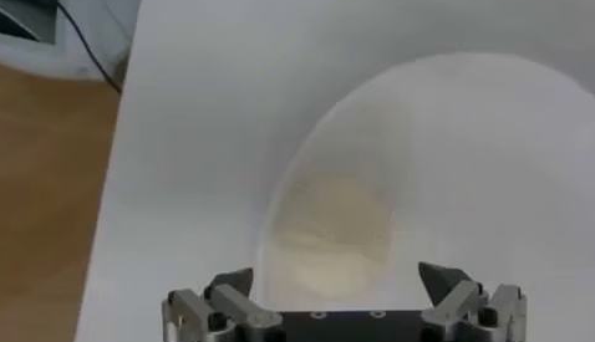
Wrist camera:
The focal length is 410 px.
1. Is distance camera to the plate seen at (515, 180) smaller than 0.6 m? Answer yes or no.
Yes
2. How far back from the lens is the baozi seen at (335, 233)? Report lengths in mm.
307 mm, roughly.
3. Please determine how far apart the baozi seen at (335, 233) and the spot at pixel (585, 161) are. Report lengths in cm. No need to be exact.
Around 21 cm, point to point.
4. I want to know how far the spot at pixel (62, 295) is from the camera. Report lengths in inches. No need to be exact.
It's 41 in away.
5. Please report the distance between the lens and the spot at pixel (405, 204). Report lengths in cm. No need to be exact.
Roughly 31 cm from the viewpoint.
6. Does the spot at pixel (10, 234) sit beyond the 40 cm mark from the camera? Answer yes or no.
Yes
